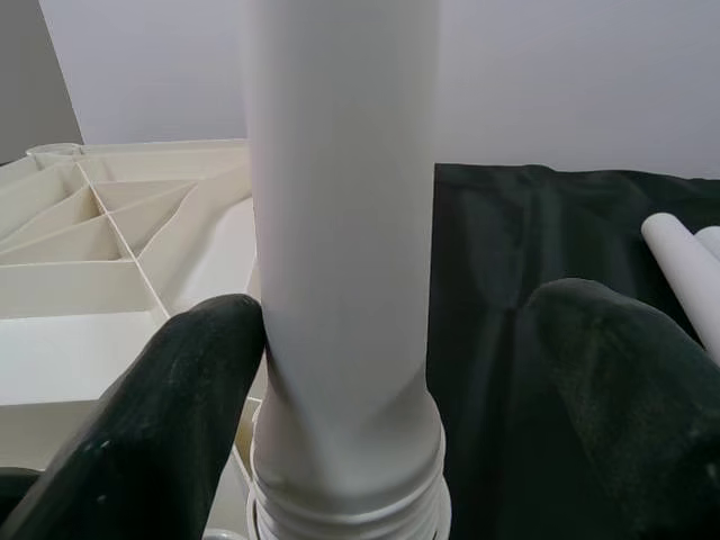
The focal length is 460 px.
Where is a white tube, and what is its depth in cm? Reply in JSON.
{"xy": [349, 452], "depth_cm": 8.9}
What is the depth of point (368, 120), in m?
0.072
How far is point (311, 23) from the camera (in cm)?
6.7
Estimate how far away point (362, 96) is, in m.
0.070
